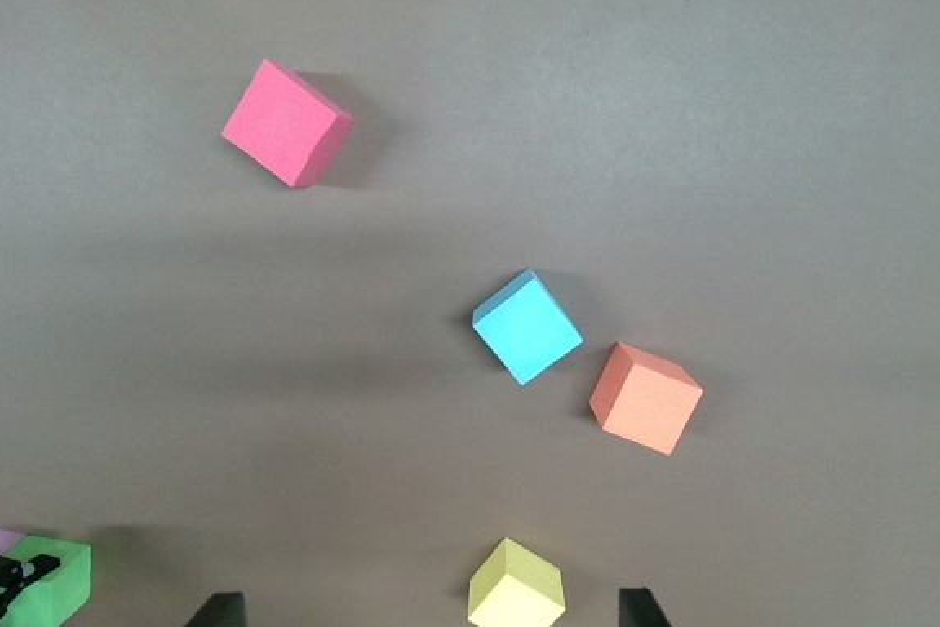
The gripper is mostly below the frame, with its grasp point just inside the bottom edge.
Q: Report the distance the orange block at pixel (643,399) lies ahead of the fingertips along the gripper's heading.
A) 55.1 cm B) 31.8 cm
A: B)
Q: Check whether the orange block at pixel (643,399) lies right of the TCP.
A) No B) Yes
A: B)
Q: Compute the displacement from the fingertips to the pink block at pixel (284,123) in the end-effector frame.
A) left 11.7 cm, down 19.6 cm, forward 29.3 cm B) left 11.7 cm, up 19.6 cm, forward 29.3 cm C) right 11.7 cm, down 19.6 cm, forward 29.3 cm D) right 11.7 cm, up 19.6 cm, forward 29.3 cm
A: B)
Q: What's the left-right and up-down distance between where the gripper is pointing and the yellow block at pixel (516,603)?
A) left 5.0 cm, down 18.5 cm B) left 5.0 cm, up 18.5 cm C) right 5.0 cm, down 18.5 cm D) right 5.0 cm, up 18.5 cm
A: C)
